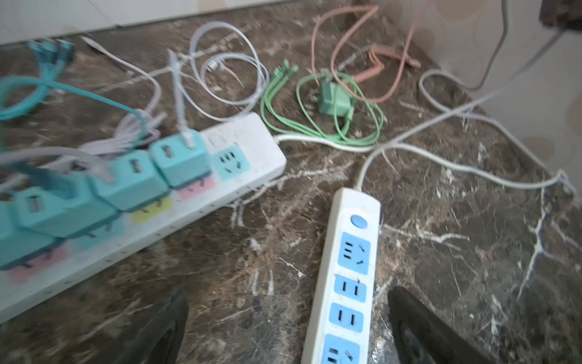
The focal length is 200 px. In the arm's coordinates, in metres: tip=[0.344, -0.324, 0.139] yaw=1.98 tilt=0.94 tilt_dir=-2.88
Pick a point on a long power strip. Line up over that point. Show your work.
Long power strip: at (83, 255)
Where the gripper would land: (261, 294)
Error right in the image ≈ -0.150 m
Error up in the image ≈ 0.028 m
Image right, in the arm's axes = (cos(yaw), sin(yaw)) = (cos(1.98), sin(1.98)) = (-0.398, 0.917)
Image up, in the arm's axes = (-sin(yaw), cos(yaw)) = (-0.917, -0.398)
Move = error right × image right + error up × image up = -0.150 × (-0.398, 0.917) + 0.028 × (-0.917, -0.398) = (0.034, -0.149) m
New position = tip + move = (0.344, -0.324) + (0.034, -0.149) = (0.378, -0.473) m
Length of the move = √(0.034² + (-0.149)²) = 0.153 m
Already lined up (within 0.02 m)? 0.153 ≥ 0.02, so no
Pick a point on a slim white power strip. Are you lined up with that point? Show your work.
Slim white power strip: at (338, 330)
Where the gripper would land: (261, 294)
Error right in the image ≈ 0.069 m
Error up in the image ≈ -0.028 m
Image right, in the arm's axes = (cos(yaw), sin(yaw)) = (cos(1.98), sin(1.98)) = (-0.398, 0.917)
Image up, in the arm's axes = (-sin(yaw), cos(yaw)) = (-0.917, -0.398)
Move = error right × image right + error up × image up = 0.069 × (-0.398, 0.917) + (-0.028) × (-0.917, -0.398) = (-0.002, 0.074) m
New position = tip + move = (0.344, -0.324) + (-0.002, 0.074) = (0.342, -0.250) m
Length of the move = √((-0.002)² + 0.074²) = 0.074 m
Lined up (within 0.02 m)? 0.074 ≥ 0.02, so no
